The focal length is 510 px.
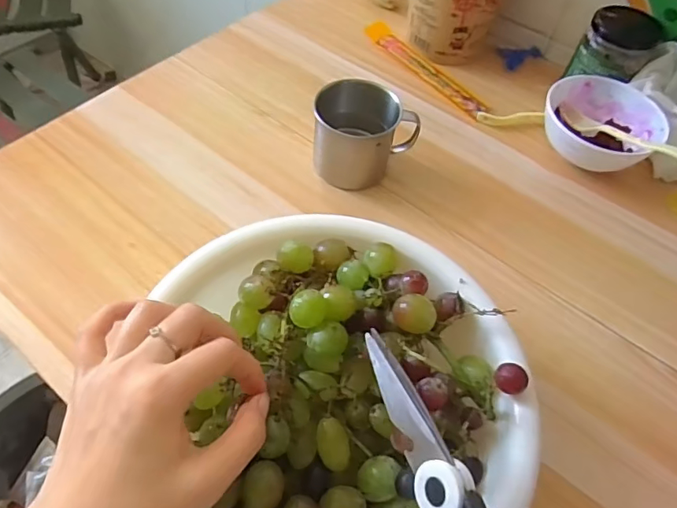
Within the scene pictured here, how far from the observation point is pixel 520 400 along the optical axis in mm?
294

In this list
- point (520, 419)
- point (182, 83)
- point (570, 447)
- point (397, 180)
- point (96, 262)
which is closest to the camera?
point (520, 419)

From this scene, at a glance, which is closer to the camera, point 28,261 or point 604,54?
point 28,261

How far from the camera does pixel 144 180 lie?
44.3 centimetres

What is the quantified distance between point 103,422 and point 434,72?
0.488m

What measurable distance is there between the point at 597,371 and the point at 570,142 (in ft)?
0.705

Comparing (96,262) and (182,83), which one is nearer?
(96,262)

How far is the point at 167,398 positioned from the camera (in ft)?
0.731

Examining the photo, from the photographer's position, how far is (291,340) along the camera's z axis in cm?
30.0

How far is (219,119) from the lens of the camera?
0.501 m

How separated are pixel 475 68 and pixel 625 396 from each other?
38.6cm

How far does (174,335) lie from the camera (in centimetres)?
24.8

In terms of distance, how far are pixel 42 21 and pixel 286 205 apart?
0.837 m

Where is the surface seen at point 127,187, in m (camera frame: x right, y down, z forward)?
(-0.184, -0.058, 0.436)

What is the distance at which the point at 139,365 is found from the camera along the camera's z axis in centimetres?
23.1

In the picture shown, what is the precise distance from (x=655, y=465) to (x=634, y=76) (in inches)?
14.10

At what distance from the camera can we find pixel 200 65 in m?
0.538

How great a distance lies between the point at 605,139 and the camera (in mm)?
499

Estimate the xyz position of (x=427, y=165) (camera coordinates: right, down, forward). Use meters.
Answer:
(0.082, -0.084, 0.479)

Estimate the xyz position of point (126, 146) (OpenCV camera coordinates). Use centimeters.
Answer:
(-19.8, -10.0, 46.6)

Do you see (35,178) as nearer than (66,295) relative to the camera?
No

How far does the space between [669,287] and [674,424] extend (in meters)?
0.115

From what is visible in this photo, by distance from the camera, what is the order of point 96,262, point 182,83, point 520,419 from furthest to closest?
point 182,83 → point 96,262 → point 520,419
